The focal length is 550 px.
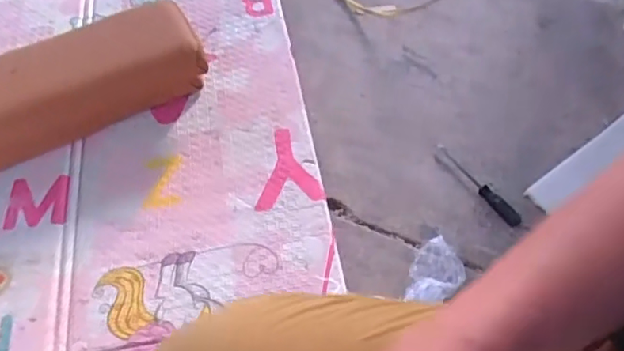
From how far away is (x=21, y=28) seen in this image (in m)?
1.033

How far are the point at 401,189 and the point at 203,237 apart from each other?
11.99 inches

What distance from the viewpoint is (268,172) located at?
85.5cm

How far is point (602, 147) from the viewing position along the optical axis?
2.752 ft

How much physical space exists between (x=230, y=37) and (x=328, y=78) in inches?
8.10

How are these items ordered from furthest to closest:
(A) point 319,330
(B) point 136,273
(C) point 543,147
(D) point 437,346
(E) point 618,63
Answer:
(E) point 618,63, (C) point 543,147, (B) point 136,273, (A) point 319,330, (D) point 437,346

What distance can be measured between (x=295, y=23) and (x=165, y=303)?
574mm

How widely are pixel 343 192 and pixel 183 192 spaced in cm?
24.5

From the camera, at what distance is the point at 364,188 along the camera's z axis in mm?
841

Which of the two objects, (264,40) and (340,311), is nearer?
(340,311)

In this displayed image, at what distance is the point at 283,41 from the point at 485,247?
50.4cm

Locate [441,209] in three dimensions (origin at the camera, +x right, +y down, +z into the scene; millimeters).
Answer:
(191, 50, 815)

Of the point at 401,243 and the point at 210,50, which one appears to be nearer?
the point at 401,243

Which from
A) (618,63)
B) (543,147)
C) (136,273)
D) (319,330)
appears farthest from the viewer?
(618,63)

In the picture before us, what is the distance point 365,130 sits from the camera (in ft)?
2.969

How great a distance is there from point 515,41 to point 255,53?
1.536ft

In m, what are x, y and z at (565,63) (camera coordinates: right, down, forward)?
(0.437, -0.194, 0.947)

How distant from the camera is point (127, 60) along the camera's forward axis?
0.850 m

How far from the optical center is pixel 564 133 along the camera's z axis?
0.871 metres

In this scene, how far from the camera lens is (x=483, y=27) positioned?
993 mm

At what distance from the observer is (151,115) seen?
935mm

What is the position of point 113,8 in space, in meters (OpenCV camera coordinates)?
(-0.398, -0.336, 1.096)

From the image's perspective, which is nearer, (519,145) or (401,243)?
(401,243)
